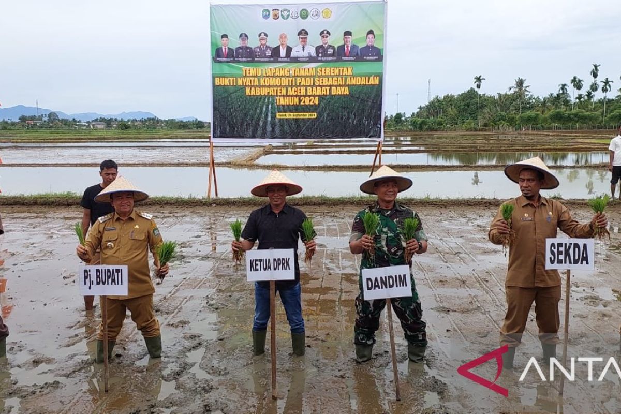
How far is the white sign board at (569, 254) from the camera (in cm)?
343.2
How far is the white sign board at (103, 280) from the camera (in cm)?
359.4
